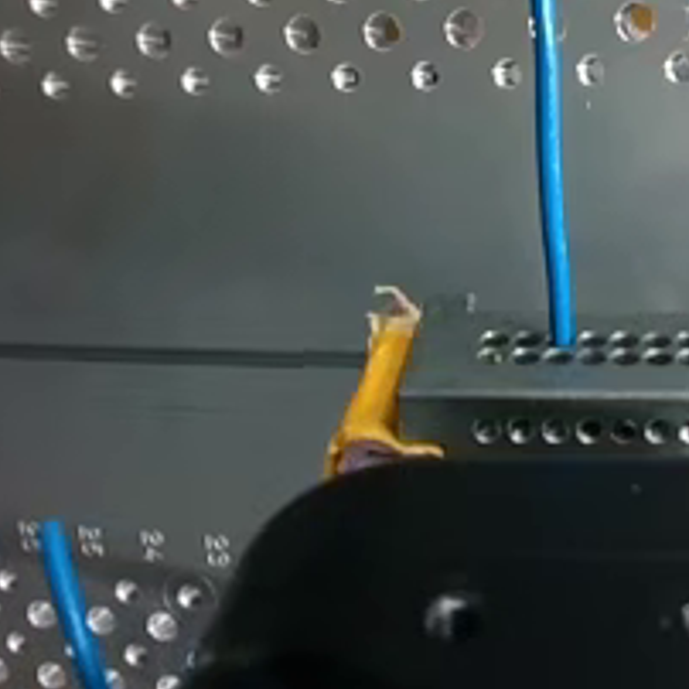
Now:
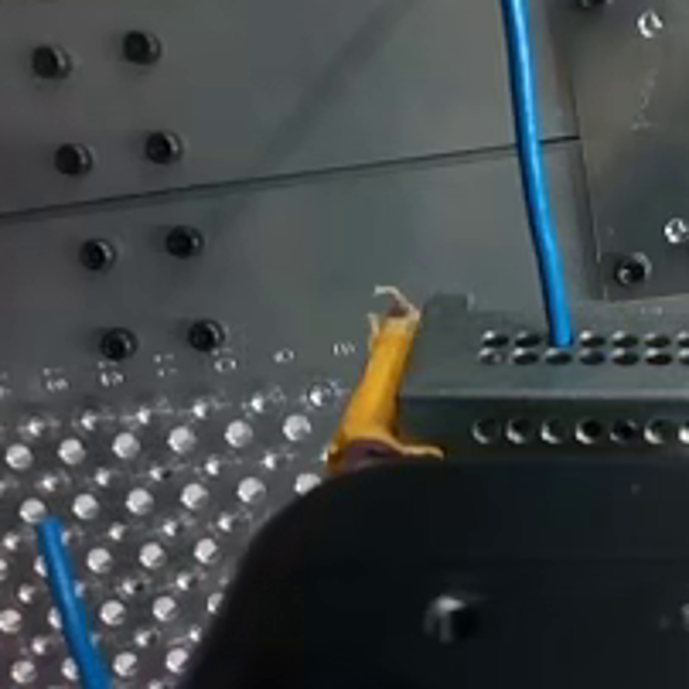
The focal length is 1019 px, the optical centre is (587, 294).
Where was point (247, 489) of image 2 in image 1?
out of view
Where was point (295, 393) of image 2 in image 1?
out of view
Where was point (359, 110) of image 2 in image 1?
out of view
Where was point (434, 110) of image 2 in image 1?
out of view
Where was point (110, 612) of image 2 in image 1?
out of view
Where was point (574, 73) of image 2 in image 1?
out of view
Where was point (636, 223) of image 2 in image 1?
out of view
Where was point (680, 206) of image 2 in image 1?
out of view
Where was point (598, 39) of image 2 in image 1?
out of view
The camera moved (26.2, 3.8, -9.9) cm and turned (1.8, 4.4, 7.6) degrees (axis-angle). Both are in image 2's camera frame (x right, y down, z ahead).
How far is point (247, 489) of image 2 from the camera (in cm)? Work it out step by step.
Match in image 1: out of view, so can't triangulate
Depth ≈ 34.5 cm
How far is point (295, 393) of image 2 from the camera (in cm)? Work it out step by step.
Match in image 1: out of view, so can't triangulate
Depth ≈ 33.6 cm
